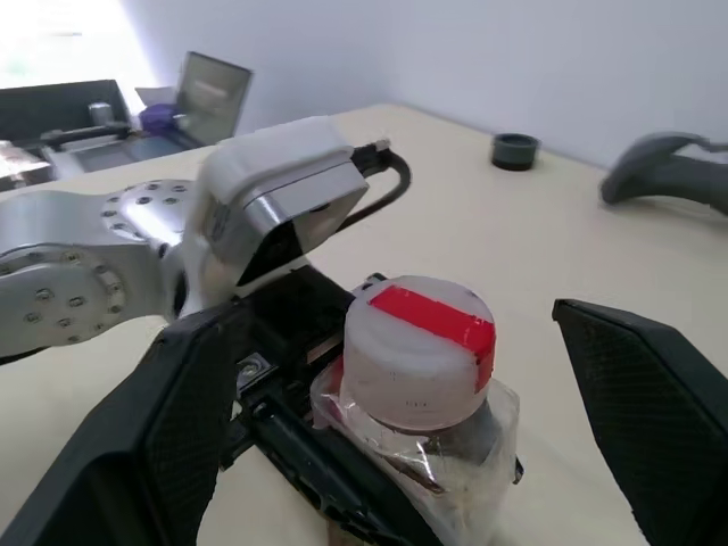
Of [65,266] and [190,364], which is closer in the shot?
[190,364]

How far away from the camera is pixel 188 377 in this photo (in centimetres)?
7.0

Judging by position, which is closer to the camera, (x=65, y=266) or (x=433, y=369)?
(x=433, y=369)

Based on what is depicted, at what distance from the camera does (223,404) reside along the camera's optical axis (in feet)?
0.27

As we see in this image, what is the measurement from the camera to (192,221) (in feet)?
0.46

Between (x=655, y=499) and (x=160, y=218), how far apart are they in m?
0.20

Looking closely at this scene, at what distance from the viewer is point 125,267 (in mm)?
203

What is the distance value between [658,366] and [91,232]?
208 millimetres

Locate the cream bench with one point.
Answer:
(512,238)

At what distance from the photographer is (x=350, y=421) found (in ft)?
0.41

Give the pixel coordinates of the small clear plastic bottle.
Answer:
(415, 393)

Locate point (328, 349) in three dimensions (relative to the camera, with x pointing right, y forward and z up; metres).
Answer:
(-0.009, 0.154, -0.028)

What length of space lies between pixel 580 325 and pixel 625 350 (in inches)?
0.58

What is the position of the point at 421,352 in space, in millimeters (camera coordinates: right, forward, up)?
(16, 104, -19)

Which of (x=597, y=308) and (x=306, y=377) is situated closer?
(x=597, y=308)

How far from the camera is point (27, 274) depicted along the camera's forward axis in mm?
184

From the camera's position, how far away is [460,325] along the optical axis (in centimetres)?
10.8

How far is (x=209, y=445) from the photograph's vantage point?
2.96 inches

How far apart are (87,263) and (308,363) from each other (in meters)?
0.11
